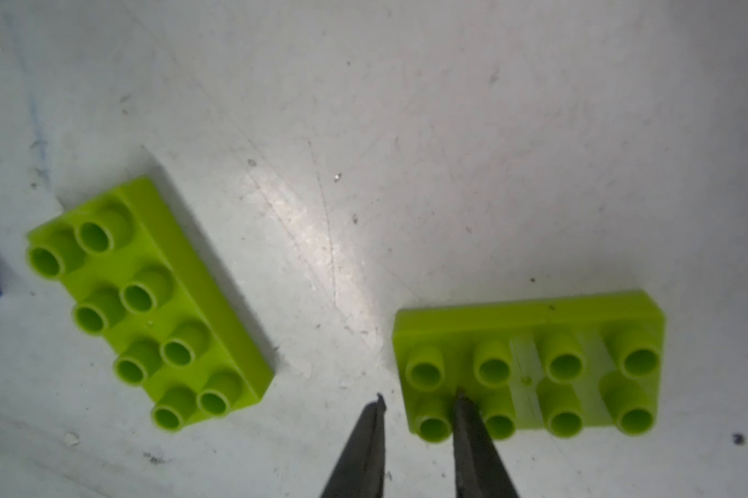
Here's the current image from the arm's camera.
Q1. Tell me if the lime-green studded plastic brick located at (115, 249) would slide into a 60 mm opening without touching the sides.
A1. Yes.

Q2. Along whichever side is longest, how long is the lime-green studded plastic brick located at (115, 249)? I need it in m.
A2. It's about 0.059 m long.

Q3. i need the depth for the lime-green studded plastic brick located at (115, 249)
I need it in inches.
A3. The lime-green studded plastic brick located at (115, 249) sits about 3.3 in away.

